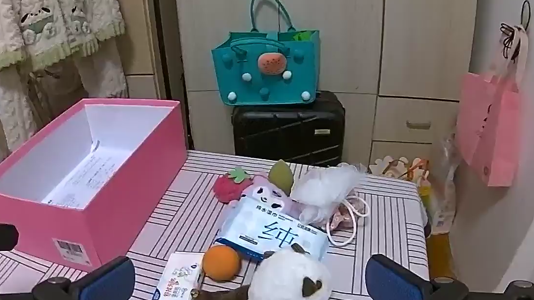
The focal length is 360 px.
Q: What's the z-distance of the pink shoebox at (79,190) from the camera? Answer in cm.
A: 55.6 centimeters or so.
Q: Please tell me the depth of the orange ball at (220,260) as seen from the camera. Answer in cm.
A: Approximately 39.4 centimeters.
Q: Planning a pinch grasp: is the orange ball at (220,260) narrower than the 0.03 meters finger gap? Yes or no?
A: No.
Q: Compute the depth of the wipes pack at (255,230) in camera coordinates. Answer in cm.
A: 42.1 centimeters, roughly.
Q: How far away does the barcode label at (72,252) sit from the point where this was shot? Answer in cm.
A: Estimated at 39.4 centimeters.
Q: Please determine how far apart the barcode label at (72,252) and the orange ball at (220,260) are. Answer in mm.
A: They're about 181 millimeters apart.
